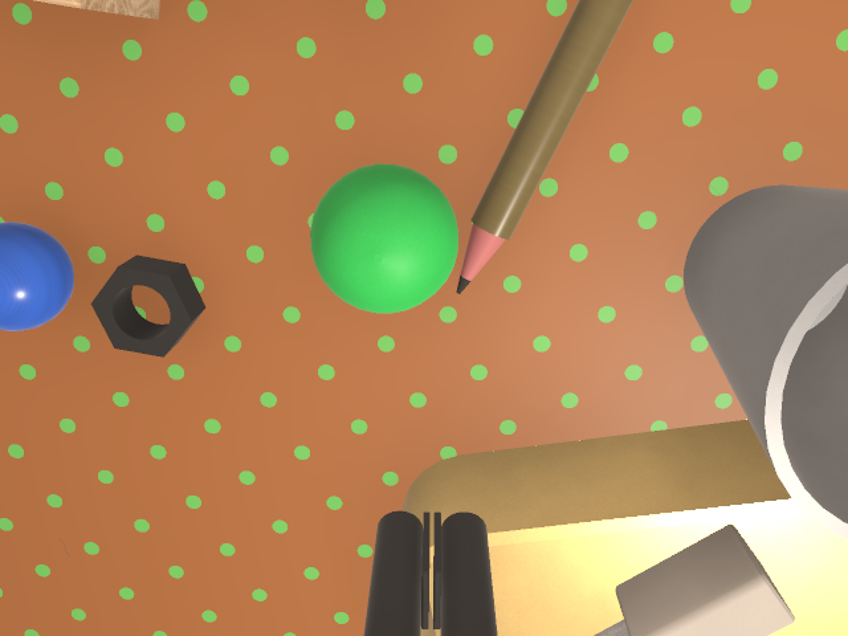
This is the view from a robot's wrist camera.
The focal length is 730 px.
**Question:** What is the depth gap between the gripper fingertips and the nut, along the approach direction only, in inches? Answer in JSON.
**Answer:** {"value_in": 4.2}

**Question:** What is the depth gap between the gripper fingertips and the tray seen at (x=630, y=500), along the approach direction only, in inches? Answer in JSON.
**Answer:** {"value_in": 2.9}

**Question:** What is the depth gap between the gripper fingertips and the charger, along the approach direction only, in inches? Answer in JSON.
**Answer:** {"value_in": 3.3}

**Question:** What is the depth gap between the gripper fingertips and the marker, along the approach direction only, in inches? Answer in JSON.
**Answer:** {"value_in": 4.0}

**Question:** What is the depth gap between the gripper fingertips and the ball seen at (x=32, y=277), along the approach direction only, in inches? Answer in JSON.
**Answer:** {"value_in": 3.5}

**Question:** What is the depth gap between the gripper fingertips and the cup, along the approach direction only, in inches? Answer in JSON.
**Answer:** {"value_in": 1.5}

